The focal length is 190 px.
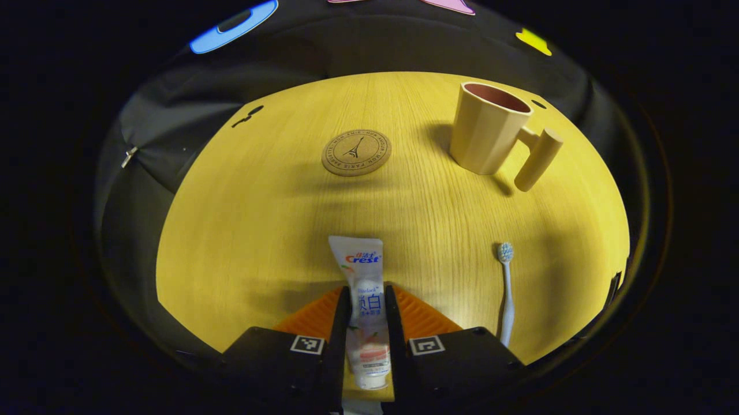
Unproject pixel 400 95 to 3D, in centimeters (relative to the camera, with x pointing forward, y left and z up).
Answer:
(30.0, -6.4, 26.9)

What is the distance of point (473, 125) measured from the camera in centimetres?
14.6

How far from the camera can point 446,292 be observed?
14.7 centimetres

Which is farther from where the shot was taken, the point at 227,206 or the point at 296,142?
the point at 296,142

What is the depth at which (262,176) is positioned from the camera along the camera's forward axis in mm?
245

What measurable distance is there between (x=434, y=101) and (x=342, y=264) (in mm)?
353

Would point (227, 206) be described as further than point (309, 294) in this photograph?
Yes

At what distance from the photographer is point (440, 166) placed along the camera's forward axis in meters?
0.210

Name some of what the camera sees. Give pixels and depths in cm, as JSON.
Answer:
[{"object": "pale blue toothbrush", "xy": [507, 294], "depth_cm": 12.9}, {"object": "round cork coaster", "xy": [355, 151], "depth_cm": 23.6}, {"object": "white toothpaste tube", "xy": [364, 300], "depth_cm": 11.8}, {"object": "wooden desktop", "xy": [260, 230], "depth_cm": 20.3}, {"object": "beige cup", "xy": [488, 130], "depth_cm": 13.6}]

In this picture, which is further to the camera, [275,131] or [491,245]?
[275,131]

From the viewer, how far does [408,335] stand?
0.239ft

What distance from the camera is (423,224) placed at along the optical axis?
0.180m

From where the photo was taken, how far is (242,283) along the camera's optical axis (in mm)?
173

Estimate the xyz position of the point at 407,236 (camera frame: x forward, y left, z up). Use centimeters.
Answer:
(17.7, -3.8, -2.6)

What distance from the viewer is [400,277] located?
16.0 cm

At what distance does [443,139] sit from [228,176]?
369 mm

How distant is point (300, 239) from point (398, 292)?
0.396ft

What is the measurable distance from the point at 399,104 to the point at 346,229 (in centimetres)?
27.8
